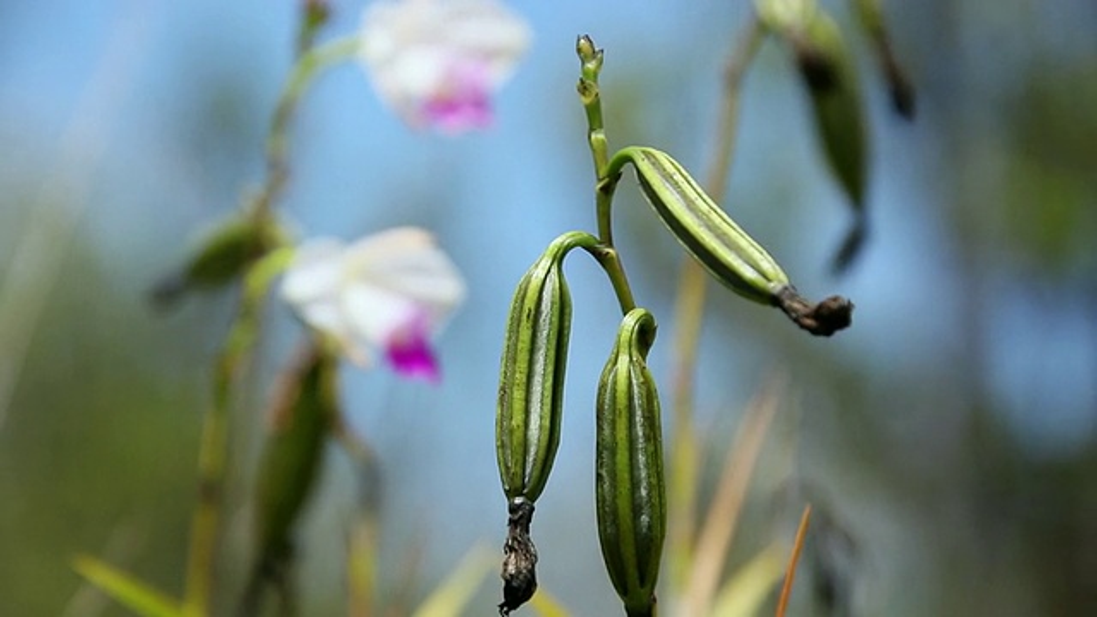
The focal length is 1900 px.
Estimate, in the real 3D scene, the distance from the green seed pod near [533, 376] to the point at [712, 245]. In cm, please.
3.9

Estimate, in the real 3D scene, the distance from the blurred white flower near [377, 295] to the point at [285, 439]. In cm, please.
4.9

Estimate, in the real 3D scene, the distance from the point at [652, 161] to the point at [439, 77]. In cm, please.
22.6

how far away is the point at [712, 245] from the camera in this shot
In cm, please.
33.5

